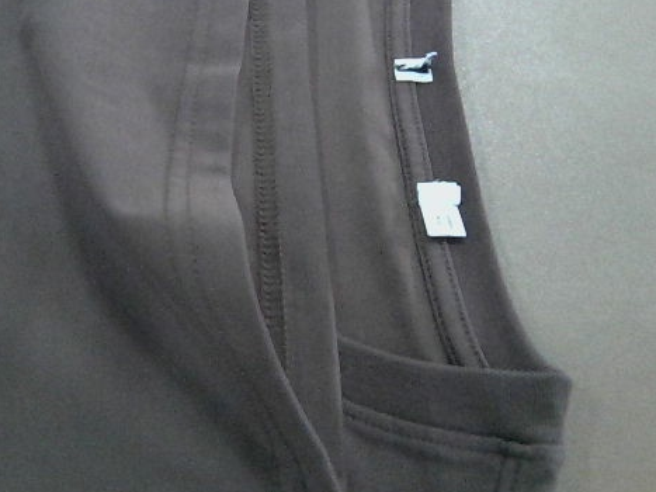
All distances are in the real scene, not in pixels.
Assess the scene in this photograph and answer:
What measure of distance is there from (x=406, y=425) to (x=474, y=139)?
0.095 meters

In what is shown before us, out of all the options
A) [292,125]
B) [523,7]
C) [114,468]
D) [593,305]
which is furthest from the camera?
[523,7]

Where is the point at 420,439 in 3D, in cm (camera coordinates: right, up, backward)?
(2.5, -5.2, -18.0)

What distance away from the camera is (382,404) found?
18.3 centimetres

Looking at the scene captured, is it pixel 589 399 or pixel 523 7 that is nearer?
pixel 589 399

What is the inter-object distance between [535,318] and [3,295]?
158mm

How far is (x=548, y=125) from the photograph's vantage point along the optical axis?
0.219 meters

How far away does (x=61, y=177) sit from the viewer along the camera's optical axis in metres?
0.208

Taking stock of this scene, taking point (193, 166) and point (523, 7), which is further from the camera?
point (523, 7)

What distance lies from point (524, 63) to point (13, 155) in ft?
0.585

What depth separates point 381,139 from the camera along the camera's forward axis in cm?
21.5

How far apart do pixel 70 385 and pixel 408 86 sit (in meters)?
0.144

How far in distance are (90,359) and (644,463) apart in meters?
0.153

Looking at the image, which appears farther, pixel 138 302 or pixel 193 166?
pixel 193 166

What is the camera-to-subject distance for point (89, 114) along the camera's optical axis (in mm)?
217

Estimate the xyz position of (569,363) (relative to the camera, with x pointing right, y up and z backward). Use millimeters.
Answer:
(68, -33, -189)

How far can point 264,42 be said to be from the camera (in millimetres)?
230

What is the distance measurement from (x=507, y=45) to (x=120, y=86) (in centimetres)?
13.8

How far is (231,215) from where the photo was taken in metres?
0.195

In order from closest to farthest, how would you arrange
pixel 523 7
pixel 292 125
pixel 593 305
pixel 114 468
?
pixel 114 468 < pixel 593 305 < pixel 292 125 < pixel 523 7

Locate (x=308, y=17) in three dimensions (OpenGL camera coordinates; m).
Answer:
(-0.007, 0.085, -0.236)

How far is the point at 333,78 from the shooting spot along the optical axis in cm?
22.5

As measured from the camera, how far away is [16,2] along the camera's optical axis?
0.237 meters
